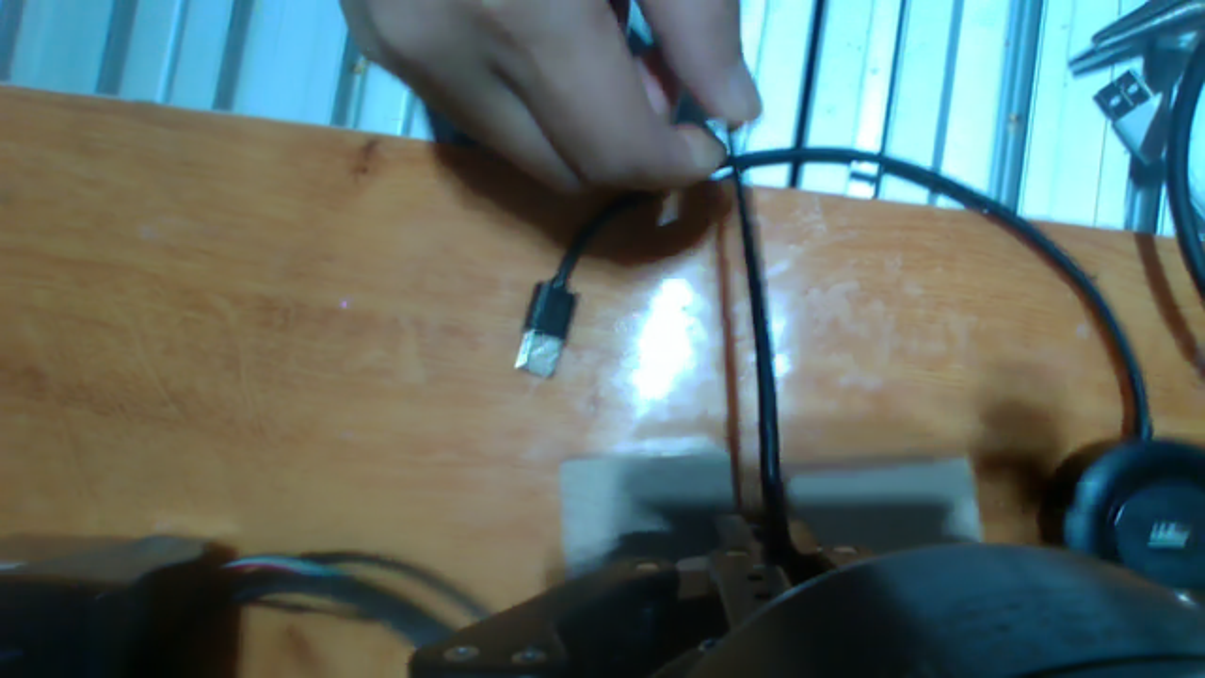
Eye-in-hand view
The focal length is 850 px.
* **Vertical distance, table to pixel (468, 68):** 4 inches
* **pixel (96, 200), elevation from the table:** 0 inches
